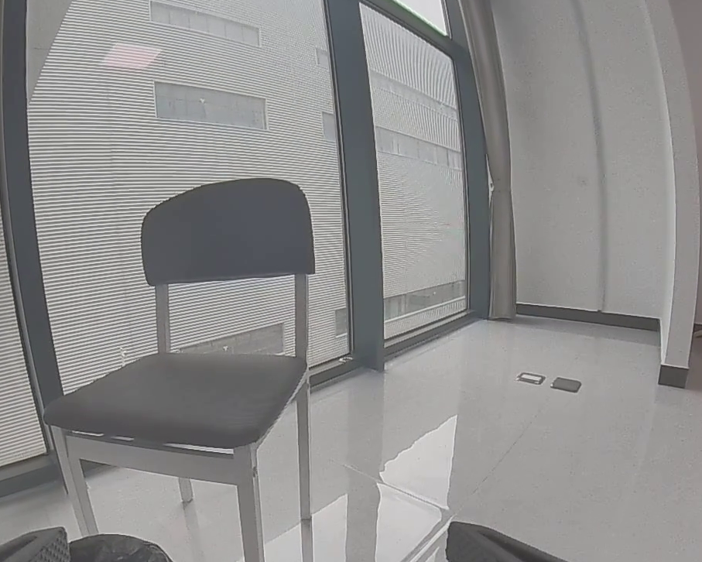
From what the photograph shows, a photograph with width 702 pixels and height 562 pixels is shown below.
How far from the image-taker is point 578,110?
9.097 feet

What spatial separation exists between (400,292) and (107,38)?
188.5cm

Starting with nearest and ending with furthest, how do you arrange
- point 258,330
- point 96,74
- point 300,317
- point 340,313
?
point 300,317 < point 96,74 < point 258,330 < point 340,313

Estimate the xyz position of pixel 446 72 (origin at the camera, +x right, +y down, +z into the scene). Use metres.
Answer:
(0.755, -1.535, 2.895)

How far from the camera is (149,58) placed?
120.9 centimetres

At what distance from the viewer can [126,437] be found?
0.458m

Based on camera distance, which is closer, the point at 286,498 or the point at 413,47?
the point at 286,498

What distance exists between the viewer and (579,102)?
2761 mm

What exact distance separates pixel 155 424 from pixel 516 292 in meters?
3.171

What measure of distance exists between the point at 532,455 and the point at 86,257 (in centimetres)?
151.6

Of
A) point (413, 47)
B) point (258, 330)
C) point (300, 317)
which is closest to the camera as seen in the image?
point (300, 317)

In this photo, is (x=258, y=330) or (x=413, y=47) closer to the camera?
(x=258, y=330)

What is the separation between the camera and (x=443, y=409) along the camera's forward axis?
152.9 centimetres

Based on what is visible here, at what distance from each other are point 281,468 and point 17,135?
3.905ft

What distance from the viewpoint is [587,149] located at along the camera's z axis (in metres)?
2.781

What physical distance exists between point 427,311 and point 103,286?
199.5 centimetres

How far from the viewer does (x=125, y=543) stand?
1.479 feet

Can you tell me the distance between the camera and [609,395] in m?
1.601

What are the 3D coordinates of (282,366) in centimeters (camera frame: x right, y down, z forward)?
(-12.4, 15.6, 71.6)

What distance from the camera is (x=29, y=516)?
0.717 m

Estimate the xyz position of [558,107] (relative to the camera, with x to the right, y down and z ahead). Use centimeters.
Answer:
(157.6, -128.7, 285.5)

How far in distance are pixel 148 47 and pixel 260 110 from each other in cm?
51.6

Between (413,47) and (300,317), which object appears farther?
(413,47)
